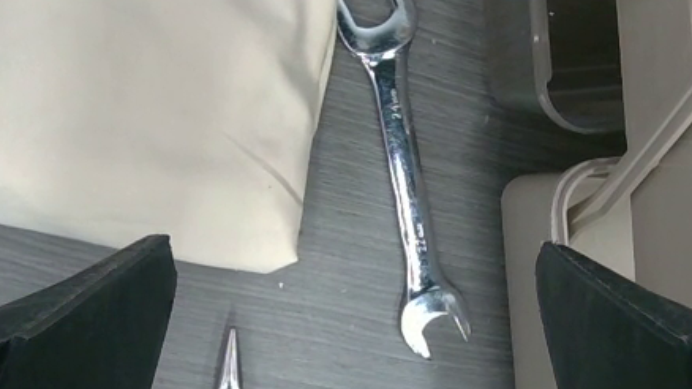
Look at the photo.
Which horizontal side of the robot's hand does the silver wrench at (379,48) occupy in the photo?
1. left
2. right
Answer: 2. right
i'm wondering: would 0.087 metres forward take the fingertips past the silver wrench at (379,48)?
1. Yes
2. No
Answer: 2. No
